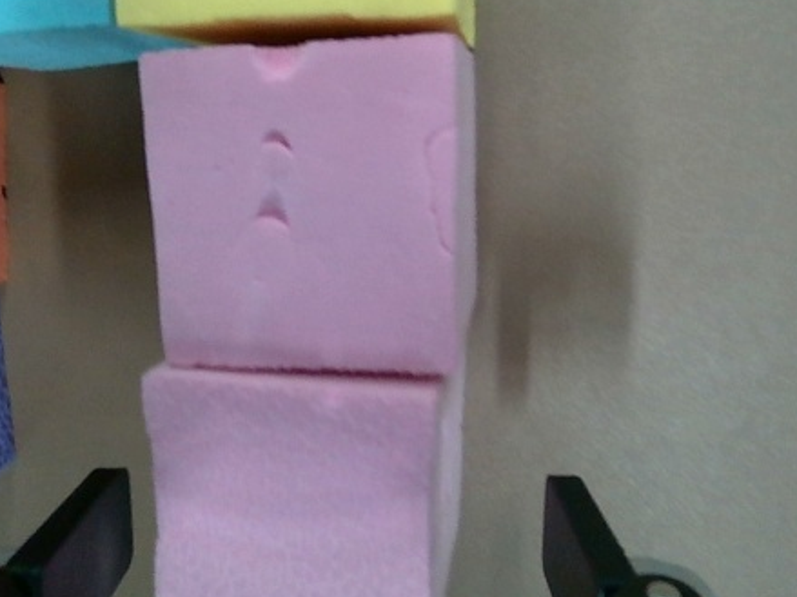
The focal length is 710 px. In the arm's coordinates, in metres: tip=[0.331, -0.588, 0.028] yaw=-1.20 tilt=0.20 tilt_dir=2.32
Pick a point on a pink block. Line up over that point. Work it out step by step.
Pink block: pixel (300, 505)
Where the gripper would land: (339, 511)
Offset right in the picture ≈ 0.001 m
Offset up in the picture ≈ 0.018 m
Picture right, in the arm's axes = (cos(yaw), sin(yaw)) = (cos(-1.20), sin(-1.20)) = (0.362, -0.932)
Picture up, in the arm's axes = (-sin(yaw), cos(yaw)) = (0.932, 0.362)
Move = offset right × picture right + offset up × picture up = 0.001 × (0.362, -0.932) + 0.018 × (0.932, 0.362) = (0.017, 0.006) m
New position = tip + move = (0.331, -0.588) + (0.017, 0.006) = (0.348, -0.582) m
Length of the move = √(0.017² + 0.006²) = 0.018 m
Lined up already (within 0.02 m)? 0.018 < 0.02, so yes
